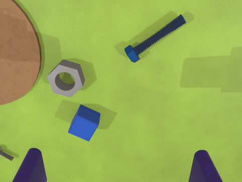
[request] How far is it from the cube at 84,123 over to the nut at 62,86?
[reply] approximately 37 mm
[request] how far away is the cube at 84,123 from the camera in this shot
[reply] approximately 184 mm
[request] Judging from the image, how far is the bolt at 2,153 from the spot at pixel 128,0?
[reply] approximately 190 mm
[request] From the camera's point of view, which is nearer: the bolt at 2,153 or the nut at 62,86?
[reply] the nut
[request] I'd like the distance from the camera to the spot at pixel 198,79.
[reply] approximately 190 mm
[request] What distance is there between the spot at pixel 232,92 and the spot at pixel 134,118?
[reply] approximately 89 mm
[request] Check which of the spot at pixel 128,0 and the spot at pixel 134,118 is farther from the camera.
[reply] the spot at pixel 134,118
[request] Looking at this photo, what's the depth of the spot at pixel 232,92?
[reply] approximately 195 mm
